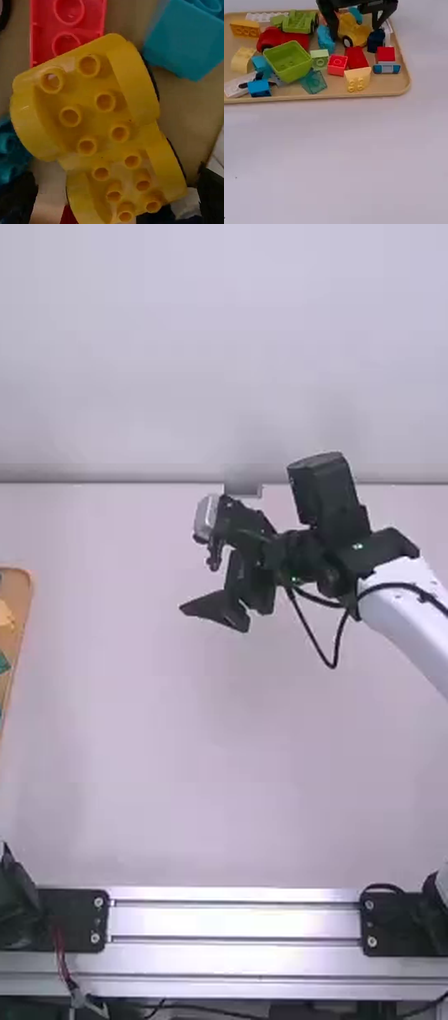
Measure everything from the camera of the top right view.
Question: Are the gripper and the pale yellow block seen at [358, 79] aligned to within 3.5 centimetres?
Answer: no

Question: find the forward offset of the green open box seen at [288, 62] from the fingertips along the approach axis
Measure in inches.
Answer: 15.8 inches ahead.

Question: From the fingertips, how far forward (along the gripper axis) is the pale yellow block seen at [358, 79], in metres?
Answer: The pale yellow block seen at [358, 79]: 0.366 metres.

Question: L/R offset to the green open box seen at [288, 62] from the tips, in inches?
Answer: Around 4.4 inches to the left.

